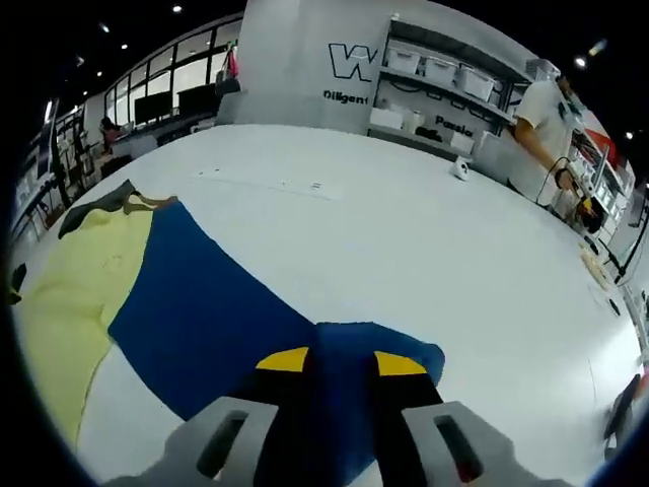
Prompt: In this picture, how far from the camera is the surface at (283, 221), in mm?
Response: 240 millimetres

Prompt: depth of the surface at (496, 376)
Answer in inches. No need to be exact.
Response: 5 inches

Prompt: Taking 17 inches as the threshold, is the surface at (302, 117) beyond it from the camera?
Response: Yes

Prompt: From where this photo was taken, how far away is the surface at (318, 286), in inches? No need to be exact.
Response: 7 inches

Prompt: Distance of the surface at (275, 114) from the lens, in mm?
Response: 843 millimetres

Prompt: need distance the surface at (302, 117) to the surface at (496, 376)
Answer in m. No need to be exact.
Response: 1.08 metres

